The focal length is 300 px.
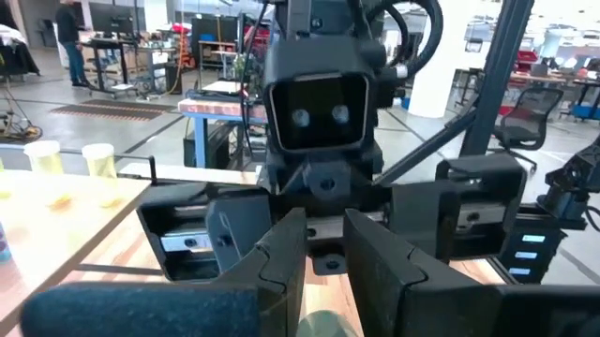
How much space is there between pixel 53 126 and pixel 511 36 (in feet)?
13.686

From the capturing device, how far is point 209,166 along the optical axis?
183.3cm

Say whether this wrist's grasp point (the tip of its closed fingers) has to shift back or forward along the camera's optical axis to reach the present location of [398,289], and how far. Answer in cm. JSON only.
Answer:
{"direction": "back", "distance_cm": 4.9}

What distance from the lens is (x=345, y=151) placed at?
0.476 ft

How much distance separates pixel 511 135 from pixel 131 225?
12.697ft

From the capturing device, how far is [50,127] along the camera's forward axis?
3261 millimetres

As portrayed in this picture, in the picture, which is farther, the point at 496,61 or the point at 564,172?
the point at 564,172

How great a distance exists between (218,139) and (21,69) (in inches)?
165.39

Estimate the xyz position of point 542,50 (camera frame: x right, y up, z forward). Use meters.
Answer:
(3.660, 1.844, 4.570)

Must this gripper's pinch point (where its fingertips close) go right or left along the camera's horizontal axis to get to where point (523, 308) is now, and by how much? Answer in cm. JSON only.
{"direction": "right", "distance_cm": 1.6}

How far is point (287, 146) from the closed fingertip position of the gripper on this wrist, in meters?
0.048

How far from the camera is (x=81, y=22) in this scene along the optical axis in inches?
180.39

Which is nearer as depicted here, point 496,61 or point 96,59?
point 496,61

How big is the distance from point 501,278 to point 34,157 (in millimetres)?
633

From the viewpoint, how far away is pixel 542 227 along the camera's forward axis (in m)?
0.623

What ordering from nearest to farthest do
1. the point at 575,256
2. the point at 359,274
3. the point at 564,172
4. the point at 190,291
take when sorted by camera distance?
1. the point at 190,291
2. the point at 359,274
3. the point at 564,172
4. the point at 575,256

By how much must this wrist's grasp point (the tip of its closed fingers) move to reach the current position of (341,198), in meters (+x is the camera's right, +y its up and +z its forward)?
(0.009, 0.006, 0.036)

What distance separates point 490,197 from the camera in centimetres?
14.9

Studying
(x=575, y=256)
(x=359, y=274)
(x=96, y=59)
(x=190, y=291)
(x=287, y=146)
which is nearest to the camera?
(x=190, y=291)

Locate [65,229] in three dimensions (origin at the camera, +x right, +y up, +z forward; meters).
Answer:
(-0.216, -0.054, 0.274)

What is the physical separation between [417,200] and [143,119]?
425.5cm

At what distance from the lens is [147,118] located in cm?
386.8

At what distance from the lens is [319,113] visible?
0.451ft

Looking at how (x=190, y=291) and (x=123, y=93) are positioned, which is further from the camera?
(x=123, y=93)

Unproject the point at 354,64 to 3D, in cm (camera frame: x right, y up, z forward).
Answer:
(2.2, 4.5, 12.8)

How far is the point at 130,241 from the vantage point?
0.493 metres

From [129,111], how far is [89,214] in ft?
14.467
